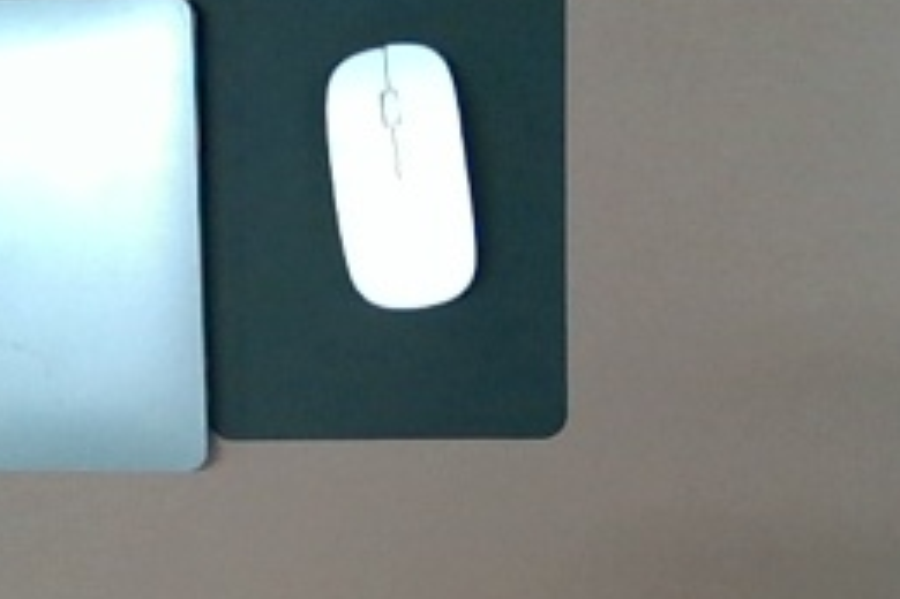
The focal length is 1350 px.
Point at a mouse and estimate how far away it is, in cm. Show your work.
Location: (392, 95)
Edge pixels: (383, 47), (417, 308)
Apparent span = sqrt((417 - 383)^2 + (308 - 47)^2) = 263 px
Actual span: about 11.2 cm
Depth = focal length * actual span / apparent span = 1350 * 11.2 / 263 = 57.5 cm
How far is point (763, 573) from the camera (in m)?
0.62
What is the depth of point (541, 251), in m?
0.60
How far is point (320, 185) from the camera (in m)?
0.60
